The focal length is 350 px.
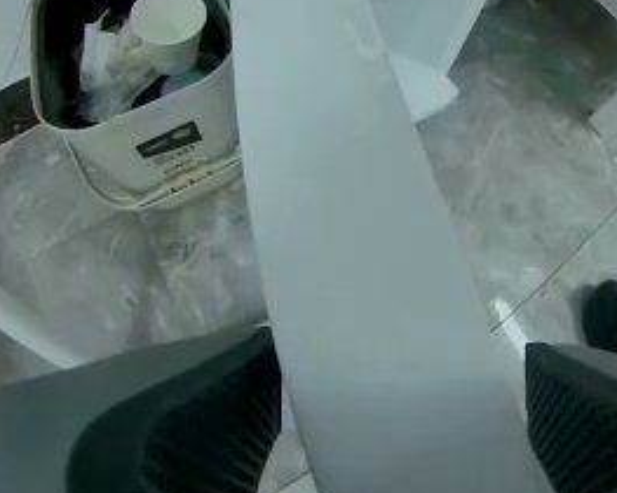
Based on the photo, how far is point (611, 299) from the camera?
0.416 metres

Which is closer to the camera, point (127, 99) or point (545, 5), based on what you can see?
point (127, 99)

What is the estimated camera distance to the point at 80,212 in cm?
50.2

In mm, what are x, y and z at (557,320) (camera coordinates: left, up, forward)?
(-367, -129, 456)

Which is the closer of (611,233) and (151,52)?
(151,52)

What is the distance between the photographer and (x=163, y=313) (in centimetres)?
46.8

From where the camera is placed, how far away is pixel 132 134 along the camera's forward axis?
316 mm

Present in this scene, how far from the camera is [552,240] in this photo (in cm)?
49.1

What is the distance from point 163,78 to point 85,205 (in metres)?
0.244

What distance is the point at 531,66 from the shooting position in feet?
1.951

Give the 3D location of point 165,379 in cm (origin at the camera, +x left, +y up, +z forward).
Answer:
(2.8, -2.5, 6.9)

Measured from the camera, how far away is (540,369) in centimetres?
7.8

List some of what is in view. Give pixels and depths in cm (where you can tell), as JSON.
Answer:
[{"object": "cabinet door", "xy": [353, 196]}, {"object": "white paper cup", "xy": [170, 22], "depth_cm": 32.1}]

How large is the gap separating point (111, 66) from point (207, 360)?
0.394 metres

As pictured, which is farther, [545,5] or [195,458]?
[545,5]

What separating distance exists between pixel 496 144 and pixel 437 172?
0.137 meters

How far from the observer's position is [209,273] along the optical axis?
481 millimetres

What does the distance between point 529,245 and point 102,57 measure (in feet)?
2.061
